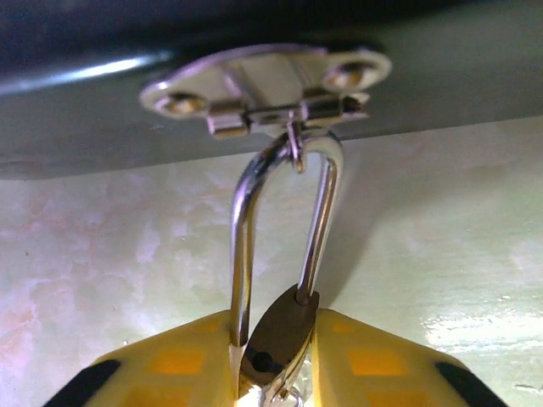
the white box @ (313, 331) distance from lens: White box not found
hasp position in the image: (263, 81)
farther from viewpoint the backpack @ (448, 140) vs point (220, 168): No backpack in this image
d(point (360, 214), the can @ (448, 223)): No can in this image
padlock in frame: Yes
